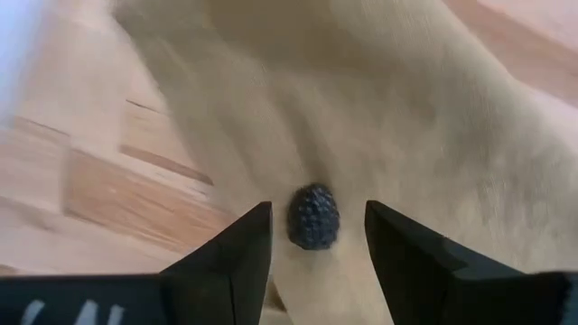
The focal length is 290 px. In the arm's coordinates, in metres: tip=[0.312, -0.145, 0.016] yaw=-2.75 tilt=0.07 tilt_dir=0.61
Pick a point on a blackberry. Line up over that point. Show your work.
Blackberry: pixel (313, 213)
Where the gripper would land: (322, 204)
Error right in the picture ≈ -0.003 m
Error up in the picture ≈ -0.003 m
Picture right, in the arm's axes = (cos(yaw), sin(yaw)) = (cos(-2.75), sin(-2.75)) = (-0.924, -0.382)
Picture up, in the arm's axes = (-sin(yaw), cos(yaw)) = (0.382, -0.924)
Move = error right × picture right + error up × picture up = -0.003 × (-0.924, -0.382) + (-0.003) × (0.382, -0.924) = (0.002, 0.004) m
Goal = tip + move = (0.312, -0.145) + (0.002, 0.004) = (0.314, -0.141) m
Length of the move = √(0.002² + 0.004²) = 0.004 m
Lined up before the move (within 0.02 m)? 0.004 < 0.02, so yes
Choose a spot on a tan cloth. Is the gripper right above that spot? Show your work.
Tan cloth: pixel (346, 94)
Where the gripper would land: (322, 204)
Error right in the picture ≈ 0.007 m
Error up in the picture ≈ 0.041 m
Picture right, in the arm's axes = (cos(yaw), sin(yaw)) = (cos(-2.75), sin(-2.75)) = (-0.924, -0.382)
Picture up, in the arm's axes = (-sin(yaw), cos(yaw)) = (0.382, -0.924)
Move = error right × picture right + error up × picture up = 0.007 × (-0.924, -0.382) + 0.041 × (0.382, -0.924) = (0.009, -0.041) m
Goal = tip + move = (0.312, -0.145) + (0.009, -0.041) = (0.321, -0.186) m
Length of the move = √(0.009² + (-0.041)²) = 0.042 m
Lined up (within 0.02 m)? 0.042 ≥ 0.02, so no
